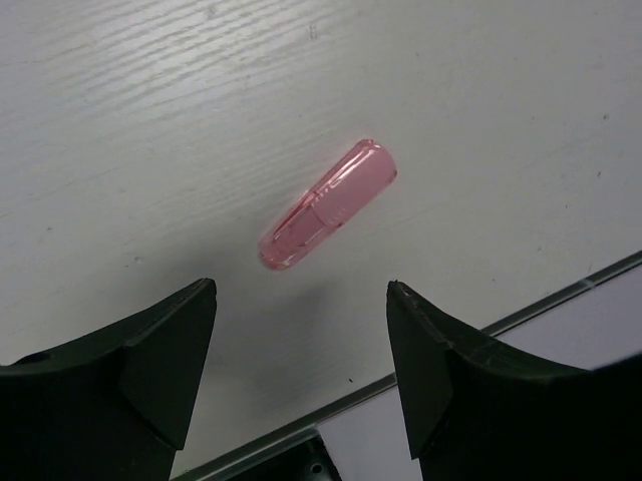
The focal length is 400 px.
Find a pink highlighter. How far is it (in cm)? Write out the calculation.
Pixel: (366, 170)
Endpoints: (267, 265), (386, 151)
Size in the image = sqrt((386 - 267)^2 + (265 - 151)^2) = 165 px
Physical size ≈ 8.7 cm
Distance = focal length * physical size / size in the image = 400 * 8.7 / 165 = 21.1 cm
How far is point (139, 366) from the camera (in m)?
0.087
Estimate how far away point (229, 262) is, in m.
0.212
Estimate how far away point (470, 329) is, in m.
0.096
